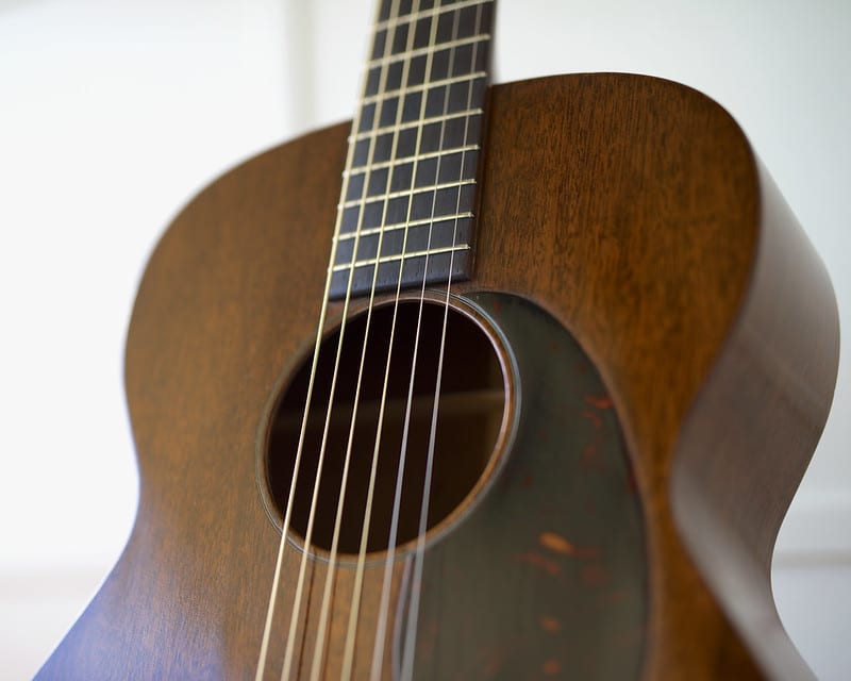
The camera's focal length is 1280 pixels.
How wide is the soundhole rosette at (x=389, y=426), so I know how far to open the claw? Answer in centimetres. around 9.0 cm
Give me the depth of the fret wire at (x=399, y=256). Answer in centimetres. around 46.0 cm
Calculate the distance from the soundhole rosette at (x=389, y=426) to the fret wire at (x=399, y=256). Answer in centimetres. around 10.0 cm
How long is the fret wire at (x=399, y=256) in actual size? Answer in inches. around 2.0 in
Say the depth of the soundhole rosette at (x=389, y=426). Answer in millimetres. around 535 mm
